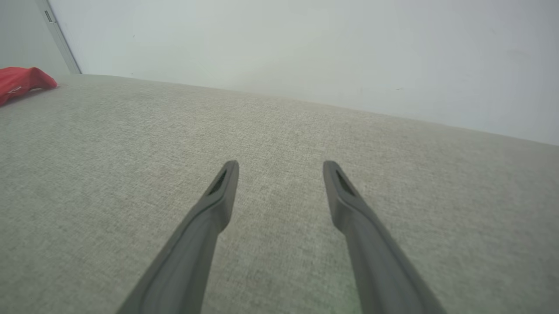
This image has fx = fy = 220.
What depth would a depth sensor at the camera report for the spot at (x=488, y=144)? Report lengths in inches. A rough figure will do.
=> The spot at (x=488, y=144) is at a depth of 8 inches.
How long would a straight line from the spot at (x=371, y=200) to the spot at (x=277, y=69) be? Report lengths in inches. A rough figure will do.
=> Going straight from the spot at (x=371, y=200) to the spot at (x=277, y=69) covers 17 inches.
Which is further into the scene, the spot at (x=51, y=43) or the spot at (x=304, y=102)?
=> For the spot at (x=51, y=43) versus the spot at (x=304, y=102), the deeper object is the spot at (x=51, y=43).
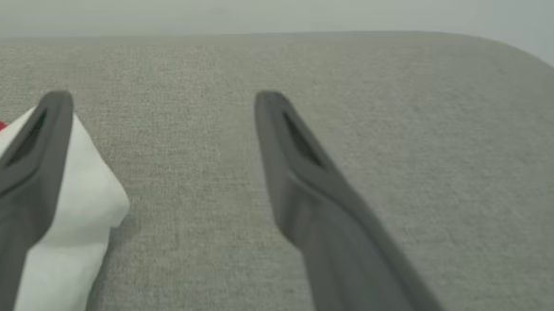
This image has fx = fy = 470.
What depth would a depth sensor at the camera report for the spot at (x=212, y=219)? Report lengths in inches. A rough figure will do.
=> The spot at (x=212, y=219) is at a depth of 9 inches.
How long would a straight line from the spot at (x=212, y=219) to the spot at (x=126, y=11) be? Report lengths in inches. A rough figure will do.
=> Going straight from the spot at (x=212, y=219) to the spot at (x=126, y=11) covers 16 inches.
Which is further into the scene, the spot at (x=495, y=139) or the spot at (x=80, y=144)?
=> For the spot at (x=495, y=139) versus the spot at (x=80, y=144), the deeper object is the spot at (x=495, y=139).
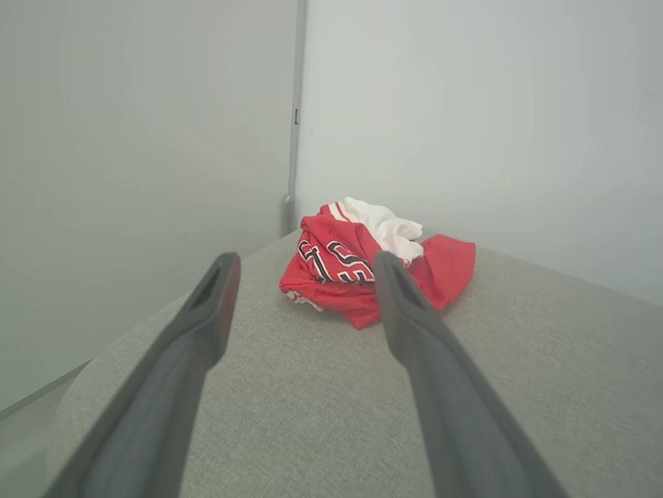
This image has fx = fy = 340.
What depth would a depth sensor at the camera report for the spot at (x=304, y=144)? Report lengths in inches. A rough figure will do.
=> The spot at (x=304, y=144) is at a depth of 34 inches.
How long would a straight line from the spot at (x=508, y=240) to the spot at (x=177, y=226) be? Report lengths in inches. A rough figure will do.
=> Going straight from the spot at (x=508, y=240) to the spot at (x=177, y=226) covers 26 inches.
Which is further into the scene, the spot at (x=75, y=23) or the spot at (x=123, y=61)?
=> For the spot at (x=75, y=23) versus the spot at (x=123, y=61), the deeper object is the spot at (x=123, y=61).
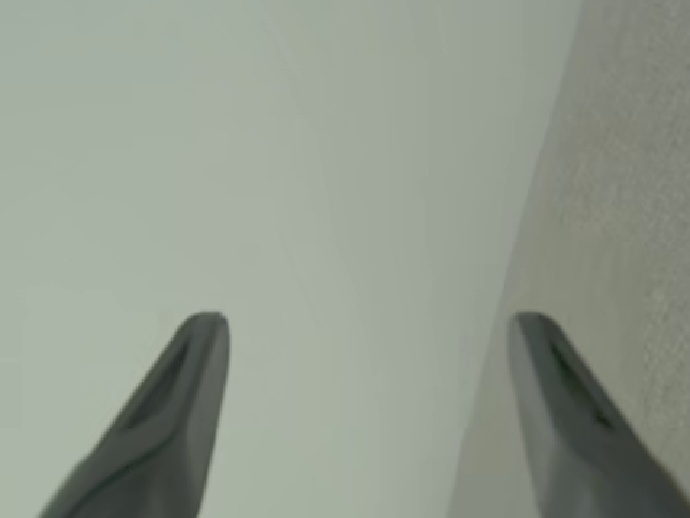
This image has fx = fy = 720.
What depth would a depth sensor at the camera report for the spot at (x=80, y=89)? Report lengths in inches. A rough figure will do.
=> The spot at (x=80, y=89) is at a depth of 24 inches.
How long would a straight line from the spot at (x=176, y=425) to the spot at (x=115, y=45) be? Report lengths in inches. A rough figure will do.
=> Going straight from the spot at (x=176, y=425) to the spot at (x=115, y=45) covers 22 inches.
Which is further into the scene, the spot at (x=509, y=87) or the spot at (x=644, y=254)?
=> For the spot at (x=509, y=87) versus the spot at (x=644, y=254), the deeper object is the spot at (x=509, y=87).
